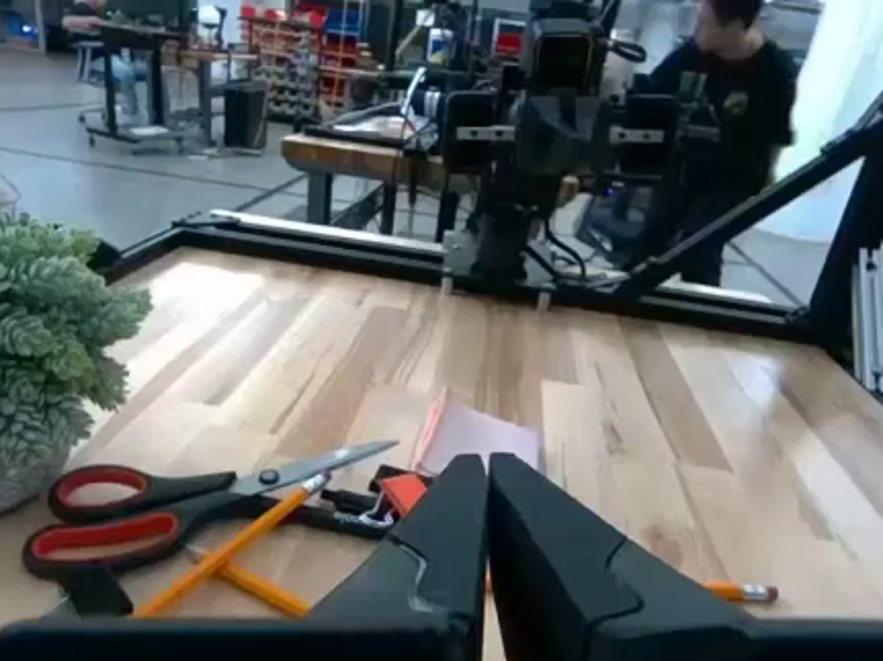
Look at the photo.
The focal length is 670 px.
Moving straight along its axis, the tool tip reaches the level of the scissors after 17.8 cm.
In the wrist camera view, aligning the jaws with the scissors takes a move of 14.9 cm left and 12.1 cm down.
